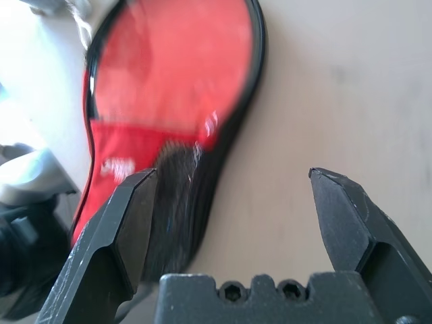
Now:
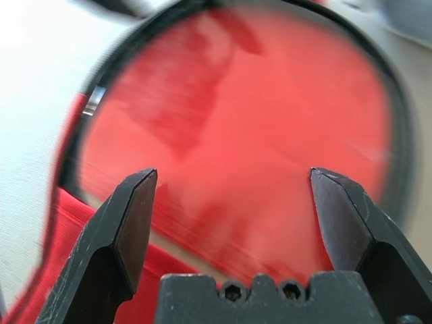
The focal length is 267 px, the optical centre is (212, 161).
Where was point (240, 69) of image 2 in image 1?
[175, 25]
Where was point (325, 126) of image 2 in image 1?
[228, 38]
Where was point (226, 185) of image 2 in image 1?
[182, 87]
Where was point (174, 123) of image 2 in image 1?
[147, 68]
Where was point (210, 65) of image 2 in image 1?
[158, 29]
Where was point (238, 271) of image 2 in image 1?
[199, 125]
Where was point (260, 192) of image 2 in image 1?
[201, 84]
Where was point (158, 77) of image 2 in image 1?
[132, 47]
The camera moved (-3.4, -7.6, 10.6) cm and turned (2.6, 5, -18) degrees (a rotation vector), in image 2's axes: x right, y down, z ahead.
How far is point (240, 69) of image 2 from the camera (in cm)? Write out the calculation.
Same point in image 1: (175, 25)
Lens distortion: small
Without the rotation = (175, 25) rotated by (-2.6, -5, 18) degrees = (194, 30)
Disparity in x = 194 − 240 = -46 px
Pixels from centre = 194 − 212 = -18 px
Depth = (focal length × move right − pixels from centre × move ahead) / disparity = (267 × (-3.4) − (-18) × 10.6) / (-46) = (-907.8 − (-190.8)) / (-46) = -717 / (-46) = 15.6 cm
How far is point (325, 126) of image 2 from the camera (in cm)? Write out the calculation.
Same point in image 1: (228, 38)
Lens distortion: small
Without the rotation = (228, 38) rotated by (-2.6, -5, 18) degrees = (239, 60)
Disparity in x = 239 − 325 = -86 px
Pixels from centre = 239 − 212 = 27 px
Depth = (focal length × move right − pixels from centre × move ahead) / disparity = (267 × (-3.4) − 27 × 10.6) / (-86) = (-907.8 − 286.2) / (-86) = -1194 / (-86) = 13.9 cm
